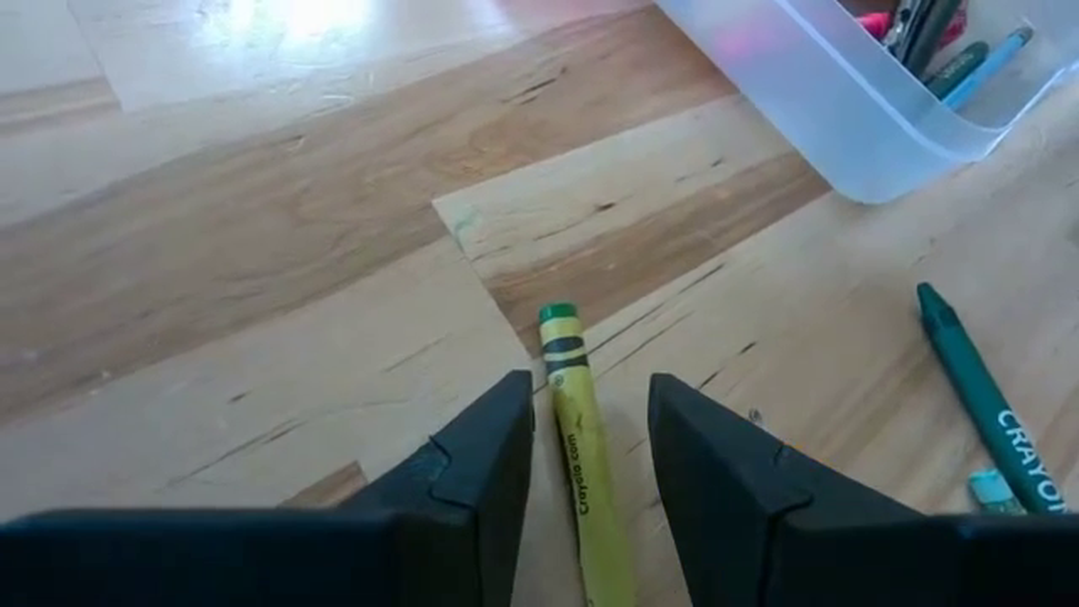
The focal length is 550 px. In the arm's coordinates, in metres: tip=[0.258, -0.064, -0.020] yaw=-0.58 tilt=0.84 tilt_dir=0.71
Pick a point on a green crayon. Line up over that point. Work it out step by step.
Green crayon: pixel (970, 378)
Where the gripper would land: (594, 403)
Offset right in the picture ≈ 0.090 m
Offset up in the picture ≈ 0.010 m
Picture right, in the arm's axes = (cos(yaw), sin(yaw)) = (cos(-0.58), sin(-0.58)) = (0.836, -0.548)
Picture up, in the arm's axes = (-sin(yaw), cos(yaw)) = (0.548, 0.836)
Move = offset right * picture right + offset up * picture up = 0.090 * (0.836, -0.548) + 0.010 * (0.548, 0.836) = (0.081, -0.041) m
New position = tip + move = (0.258, -0.064) + (0.081, -0.041) = (0.339, -0.105) m
Distance to move = sqrt(0.081^2 + (-0.041)^2) = 0.091 m
Lined up before the move (within 0.02 m)? 0.091 >= 0.02, so no
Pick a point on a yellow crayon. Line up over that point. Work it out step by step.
Yellow crayon: pixel (577, 430)
Where the gripper would land: (594, 403)
Offset right in the picture ≈ -0.006 m
Offset up in the picture ≈ -0.007 m
Picture right, in the arm's axes = (cos(yaw), sin(yaw)) = (cos(-0.58), sin(-0.58)) = (0.836, -0.548)
Picture up, in the arm's axes = (-sin(yaw), cos(yaw)) = (0.548, 0.836)
Move = offset right * picture right + offset up * picture up = -0.006 * (0.836, -0.548) + (-0.007) * (0.548, 0.836) = (-0.009, -0.003) m
New position = tip + move = (0.258, -0.064) + (-0.009, -0.003) = (0.249, -0.067) m
Distance to move = sqrt((-0.009)^2 + (-0.003)^2) = 0.009 m
Lined up before the move (within 0.02 m)? 0.009 < 0.02, so yes
